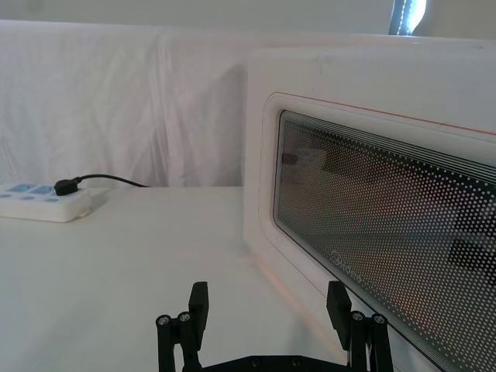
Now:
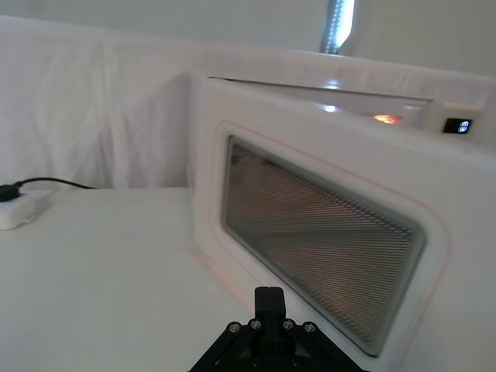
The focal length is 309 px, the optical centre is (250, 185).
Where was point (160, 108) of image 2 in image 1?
[214, 104]
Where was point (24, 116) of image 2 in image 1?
[87, 117]
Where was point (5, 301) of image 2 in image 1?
[48, 292]
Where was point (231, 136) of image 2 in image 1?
[283, 111]
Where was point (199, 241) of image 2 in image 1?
[249, 239]
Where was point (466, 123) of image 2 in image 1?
out of view
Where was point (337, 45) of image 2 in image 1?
[409, 29]
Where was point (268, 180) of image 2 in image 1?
[327, 157]
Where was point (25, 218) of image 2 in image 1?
[80, 213]
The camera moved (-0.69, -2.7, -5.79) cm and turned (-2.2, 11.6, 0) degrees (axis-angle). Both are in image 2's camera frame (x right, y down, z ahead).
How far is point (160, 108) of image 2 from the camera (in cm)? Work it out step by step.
In image 1: (214, 104)
Lens distortion: small
Corrected for the turn = (214, 104) rotated by (2.2, -11.6, 0) degrees = (147, 87)
Disparity in y = 87 - 108 = -21 px
Pixels from centre = 87 - 185 = -98 px
Depth = (focal length * move down - pixels from centre * move ahead) / disparity = (309 * (-2.7) - (-98) * (-5.79)) / (-21) = (-834.3 - 567.42) / (-21) = -1401.72 / (-21) = 66.7 cm
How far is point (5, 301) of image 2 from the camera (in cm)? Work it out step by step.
In image 1: (48, 292)
Lens distortion: small
Corrected for the turn = (48, 292) rotated by (2.2, -11.6, 0) degrees = (-53, 296)
Disparity in x = -53 - 5 = -58 px
Pixels from centre = -53 - 250 = -303 px
Depth = (focal length * move right - pixels from centre * move ahead) / disparity = (309 * (-0.69) - (-303) * (-5.79)) / (-58) = (-213.21 - 1754.37) / (-58) = -1967.58 / (-58) = 33.9 cm
